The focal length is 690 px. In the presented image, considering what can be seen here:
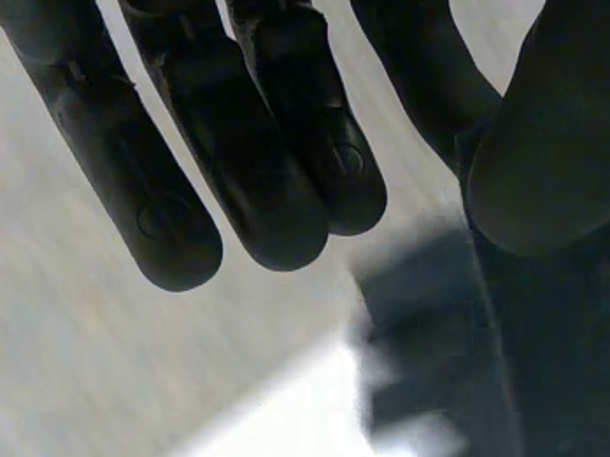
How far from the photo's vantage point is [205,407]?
0.61 meters

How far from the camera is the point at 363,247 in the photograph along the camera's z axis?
24.95 inches

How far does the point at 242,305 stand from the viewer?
0.61 metres

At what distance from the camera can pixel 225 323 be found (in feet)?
2.01

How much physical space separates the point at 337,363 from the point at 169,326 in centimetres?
15.2

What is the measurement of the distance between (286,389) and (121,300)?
0.16 m

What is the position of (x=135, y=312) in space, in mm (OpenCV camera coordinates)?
(-143, 72, 596)

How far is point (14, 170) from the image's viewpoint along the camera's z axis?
1.870 feet

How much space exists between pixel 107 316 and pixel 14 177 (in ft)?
0.43

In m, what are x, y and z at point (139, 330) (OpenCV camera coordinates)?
(-0.141, 0.088, 0.598)

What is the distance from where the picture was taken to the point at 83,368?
59.1 cm

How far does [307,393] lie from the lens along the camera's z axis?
1.780 feet

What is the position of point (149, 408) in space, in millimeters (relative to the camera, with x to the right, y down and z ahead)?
(-135, 158, 605)

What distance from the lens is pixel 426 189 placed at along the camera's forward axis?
0.65m

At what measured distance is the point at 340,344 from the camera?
0.60 m

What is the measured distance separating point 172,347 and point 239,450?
12.3cm
